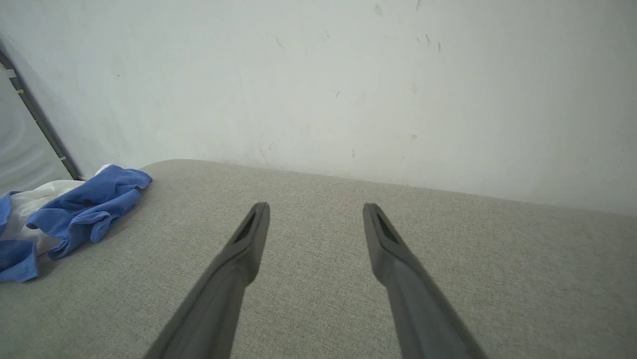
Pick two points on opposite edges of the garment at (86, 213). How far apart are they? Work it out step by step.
True size ≈ 18.2 cm
Edge pixels: (50, 235), (149, 176)
Size in the image = √((149 − 50)² + (235 − 176)²) = 115 px
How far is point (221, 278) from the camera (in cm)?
7.1
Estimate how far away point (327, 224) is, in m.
0.31
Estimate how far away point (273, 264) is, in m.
0.26
